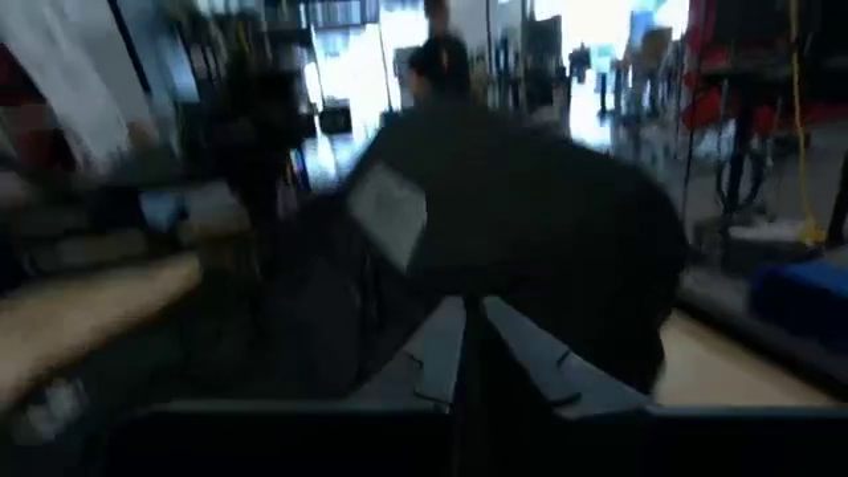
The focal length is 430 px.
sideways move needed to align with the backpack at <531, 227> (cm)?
4.1 cm right.

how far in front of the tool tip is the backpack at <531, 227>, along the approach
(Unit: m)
0.107 m.

